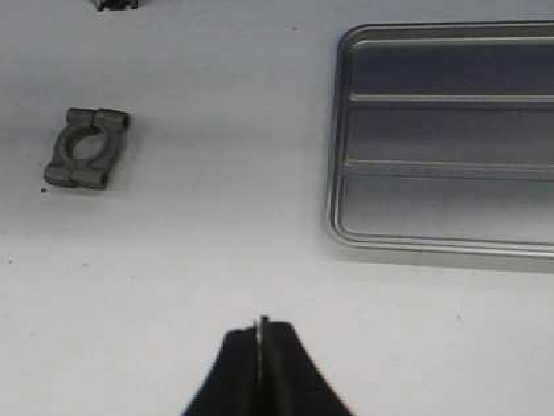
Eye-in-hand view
So how far away from us is the spot at x=209, y=227 in this picture? Use centimeters. Round it. Leave out the unit. -> 37
Depth estimate for the spot at x=521, y=141, please. Use centimeters. Round it. Leave out the unit. -> 37
The spot at x=407, y=343 vs the spot at x=93, y=97: is the first one farther from the camera? Write 1 for yes and 0 for no. -> 0
